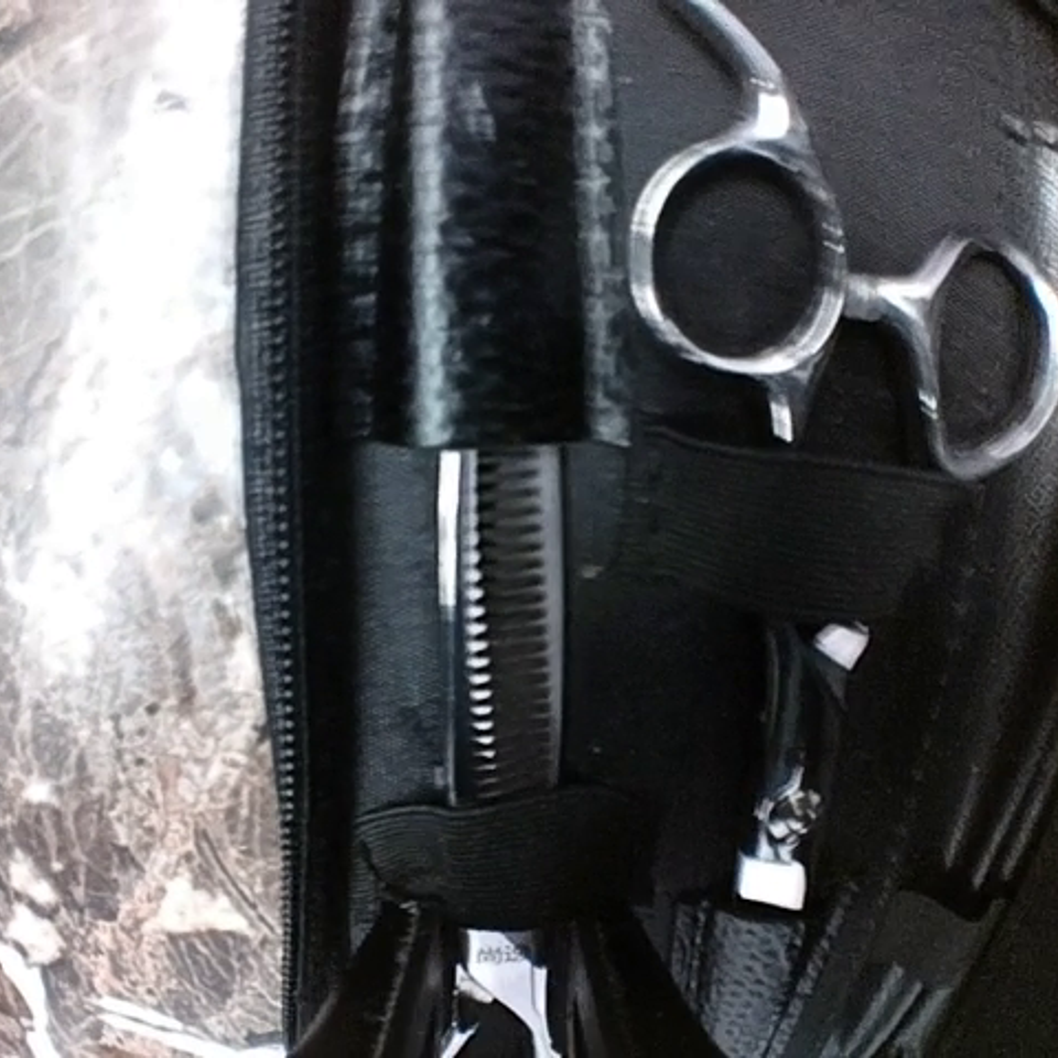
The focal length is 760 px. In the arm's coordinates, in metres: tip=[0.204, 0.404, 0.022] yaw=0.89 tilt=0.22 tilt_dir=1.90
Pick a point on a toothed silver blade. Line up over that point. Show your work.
Toothed silver blade: at (505, 640)
Going straight down, the gripper lands at: (505, 914)
Error right in the image: about 0.000 m
Error up in the image: about 0.043 m
Image right, in the arm's axes = (cos(yaw), sin(yaw)) = (cos(0.89), sin(0.89)) = (0.629, 0.777)
Image up, in the arm's axes = (-sin(yaw), cos(yaw)) = (-0.777, 0.629)
Move = error right * image right + error up * image up = 0.000 * (0.629, 0.777) + 0.043 * (-0.777, 0.629) = (-0.033, 0.027) m
New position = tip + move = (0.204, 0.404) + (-0.033, 0.027) = (0.171, 0.431) m
Length of the move = sqrt((-0.033)^2 + 0.027^2) = 0.043 m
Lined up already (within 0.02 m)? 0.043 >= 0.02, so no
